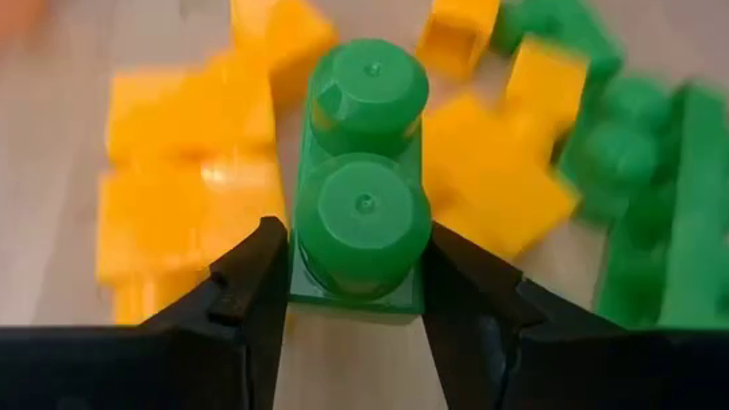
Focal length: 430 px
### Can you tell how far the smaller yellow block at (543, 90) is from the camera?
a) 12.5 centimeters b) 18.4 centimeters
b)

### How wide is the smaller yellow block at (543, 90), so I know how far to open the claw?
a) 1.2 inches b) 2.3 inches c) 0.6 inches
a)

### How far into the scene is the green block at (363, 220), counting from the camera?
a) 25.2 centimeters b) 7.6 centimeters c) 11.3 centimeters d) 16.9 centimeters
b)

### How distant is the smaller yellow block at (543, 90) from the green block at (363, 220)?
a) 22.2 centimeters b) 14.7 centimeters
b)

